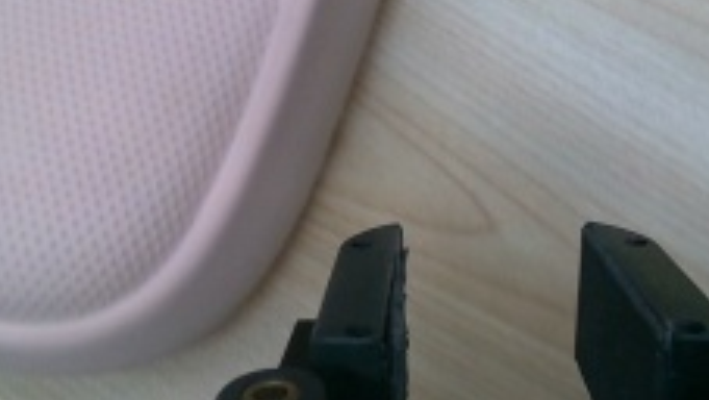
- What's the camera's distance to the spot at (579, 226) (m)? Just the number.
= 0.139
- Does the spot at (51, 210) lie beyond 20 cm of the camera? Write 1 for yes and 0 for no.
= 0
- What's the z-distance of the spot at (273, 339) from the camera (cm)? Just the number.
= 14.2
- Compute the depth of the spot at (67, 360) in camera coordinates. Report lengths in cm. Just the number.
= 12.3
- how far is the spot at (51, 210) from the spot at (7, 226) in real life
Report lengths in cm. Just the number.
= 0.8
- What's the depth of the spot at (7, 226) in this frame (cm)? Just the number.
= 11.9
